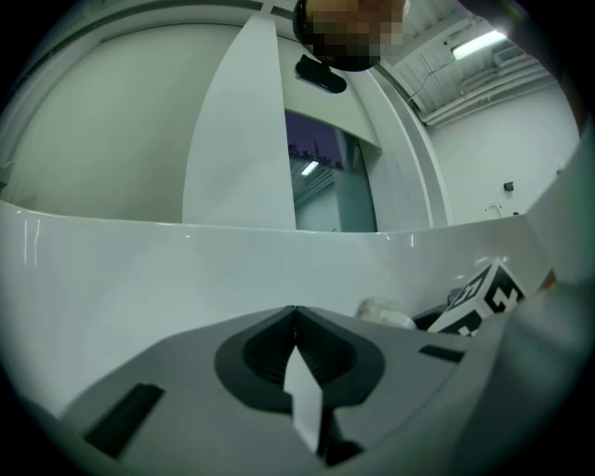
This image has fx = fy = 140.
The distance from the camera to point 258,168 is 29.9 cm.
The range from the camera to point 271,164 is 31.2 cm.
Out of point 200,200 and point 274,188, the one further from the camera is point 274,188.
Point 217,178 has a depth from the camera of 25.8 cm.
